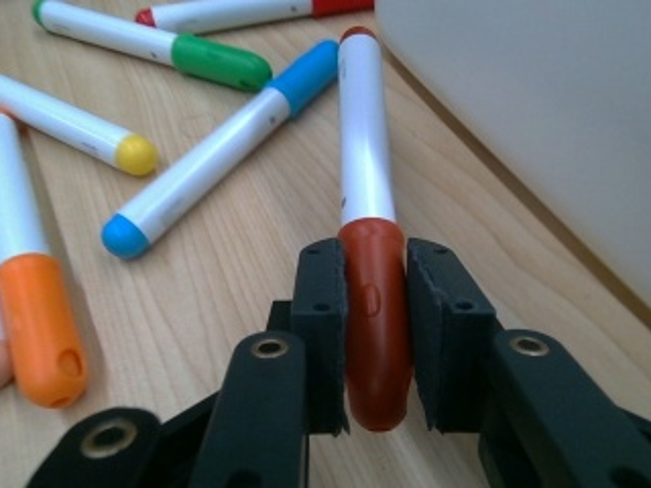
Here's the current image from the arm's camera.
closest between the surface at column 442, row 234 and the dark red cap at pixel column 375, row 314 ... the dark red cap at pixel column 375, row 314
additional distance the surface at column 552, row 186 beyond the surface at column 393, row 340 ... 0.057 m
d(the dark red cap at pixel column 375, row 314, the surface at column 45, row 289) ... 0.098 m
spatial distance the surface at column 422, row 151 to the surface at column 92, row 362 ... 0.141 m
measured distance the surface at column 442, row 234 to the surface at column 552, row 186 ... 0.040 m
